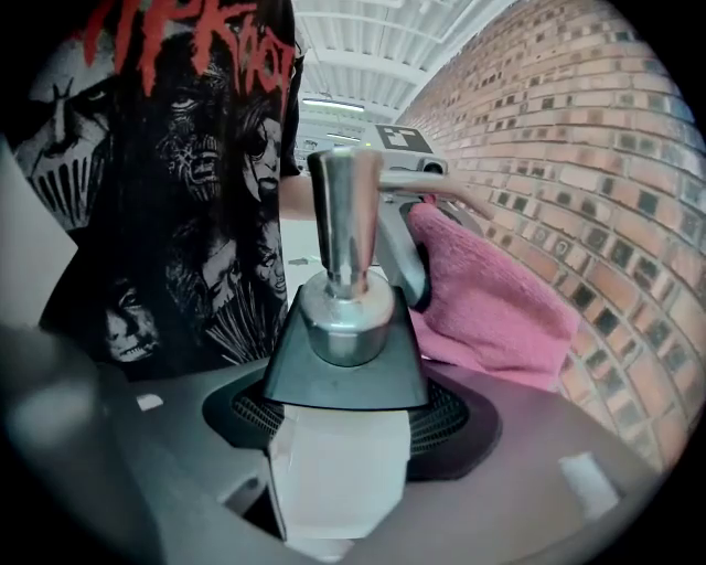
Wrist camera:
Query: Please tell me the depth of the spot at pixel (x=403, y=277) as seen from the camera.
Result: 8.7 centimetres
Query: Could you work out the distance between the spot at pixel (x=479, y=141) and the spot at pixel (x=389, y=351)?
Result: 98.0 centimetres
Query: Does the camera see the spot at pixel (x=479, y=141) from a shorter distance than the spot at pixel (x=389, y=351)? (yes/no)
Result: no
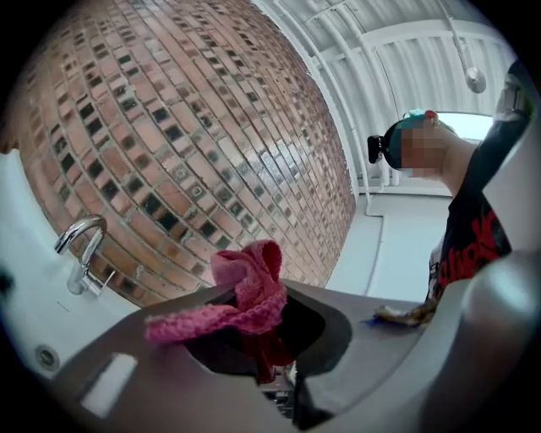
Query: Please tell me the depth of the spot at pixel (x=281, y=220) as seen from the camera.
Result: 62.4 centimetres
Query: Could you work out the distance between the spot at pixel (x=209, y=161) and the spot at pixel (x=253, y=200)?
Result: 22.1 centimetres
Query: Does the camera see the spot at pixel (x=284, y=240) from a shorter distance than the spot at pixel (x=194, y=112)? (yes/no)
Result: no
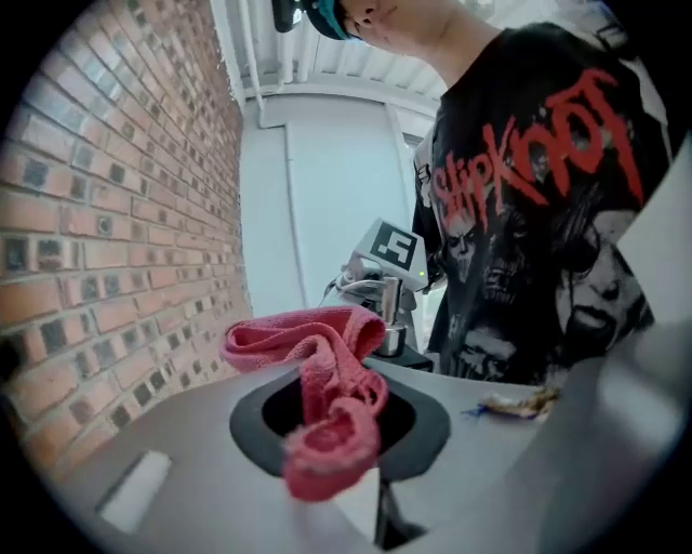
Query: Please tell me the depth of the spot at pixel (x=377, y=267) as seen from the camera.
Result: 16.9 centimetres
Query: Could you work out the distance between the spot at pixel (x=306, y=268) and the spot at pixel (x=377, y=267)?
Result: 103.4 centimetres
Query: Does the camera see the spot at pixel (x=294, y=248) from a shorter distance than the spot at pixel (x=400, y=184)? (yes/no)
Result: yes
